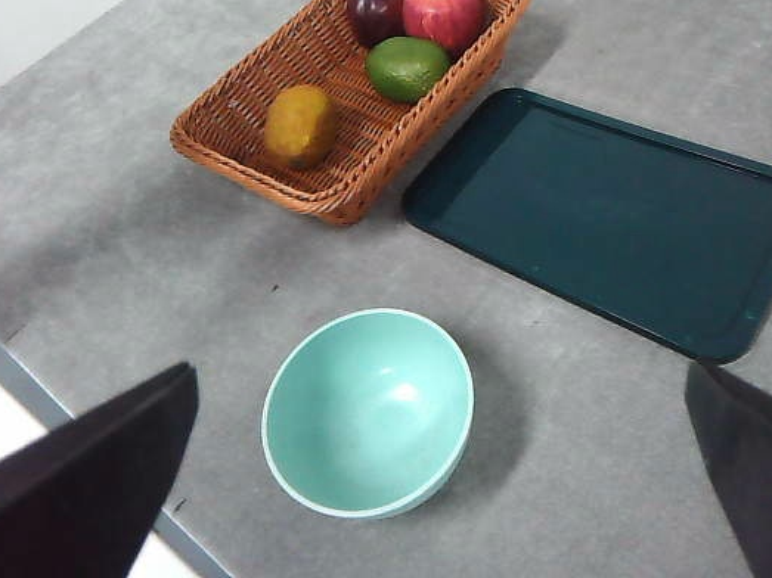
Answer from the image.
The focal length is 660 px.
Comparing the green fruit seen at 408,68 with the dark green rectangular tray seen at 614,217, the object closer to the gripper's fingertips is the dark green rectangular tray.
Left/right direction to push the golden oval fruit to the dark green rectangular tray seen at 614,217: right.
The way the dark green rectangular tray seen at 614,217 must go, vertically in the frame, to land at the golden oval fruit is up.
